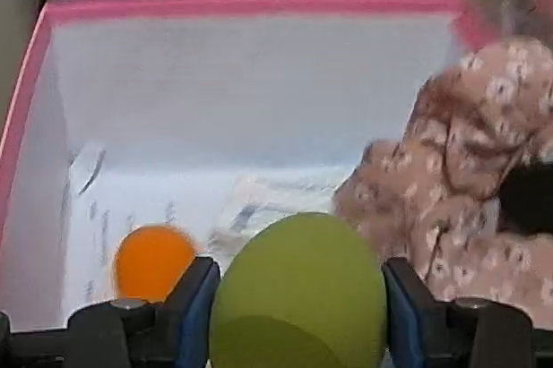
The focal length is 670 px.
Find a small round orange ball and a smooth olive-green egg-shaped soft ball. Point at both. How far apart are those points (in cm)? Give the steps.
Small round orange ball: pixel (156, 260), depth ≈ 27.3 cm
Smooth olive-green egg-shaped soft ball: pixel (297, 320), depth ≈ 12.6 cm
Difference across the image ≈ 6.2 cm
Depth difference = 27.3 - 12.6 = 14.7 cm
Distance = √(difference across the image² + depth difference²) = √(6.2² + 14.7²) = 16.0 cm
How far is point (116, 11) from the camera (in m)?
0.302
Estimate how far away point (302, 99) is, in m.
0.345
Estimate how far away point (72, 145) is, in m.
0.341
